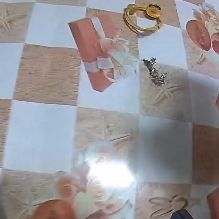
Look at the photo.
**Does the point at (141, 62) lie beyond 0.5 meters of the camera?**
No.

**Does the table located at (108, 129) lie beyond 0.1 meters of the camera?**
Yes.

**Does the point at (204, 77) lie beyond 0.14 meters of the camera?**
Yes.

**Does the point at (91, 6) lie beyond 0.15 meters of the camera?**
Yes.

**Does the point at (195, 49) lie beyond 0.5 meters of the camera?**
No.

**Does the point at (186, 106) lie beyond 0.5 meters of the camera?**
No.

